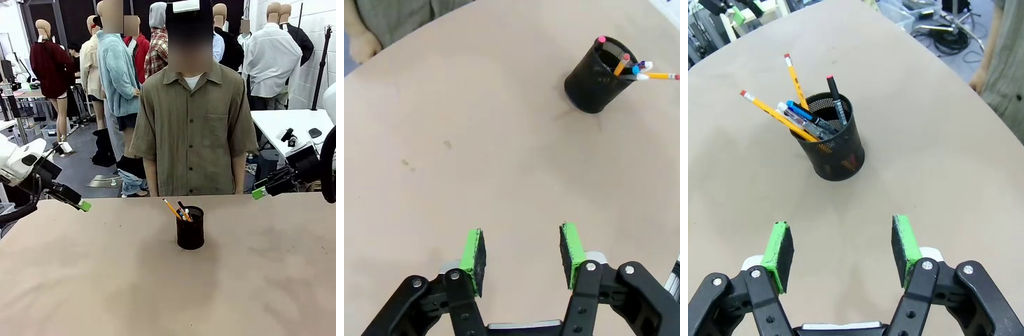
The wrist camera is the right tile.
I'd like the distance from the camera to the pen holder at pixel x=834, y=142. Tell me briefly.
The pen holder at pixel x=834, y=142 has a depth from the camera of 29.5 cm.
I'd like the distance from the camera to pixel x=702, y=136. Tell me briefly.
Pixel x=702, y=136 has a depth from the camera of 47.3 cm.
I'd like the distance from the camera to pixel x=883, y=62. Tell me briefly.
Pixel x=883, y=62 has a depth from the camera of 47.9 cm.
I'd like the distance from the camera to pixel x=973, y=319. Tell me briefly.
Pixel x=973, y=319 has a depth from the camera of 8.1 cm.
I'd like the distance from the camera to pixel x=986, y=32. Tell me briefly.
Pixel x=986, y=32 has a depth from the camera of 183.6 cm.
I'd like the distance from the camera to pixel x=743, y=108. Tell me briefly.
Pixel x=743, y=108 has a depth from the camera of 48.7 cm.
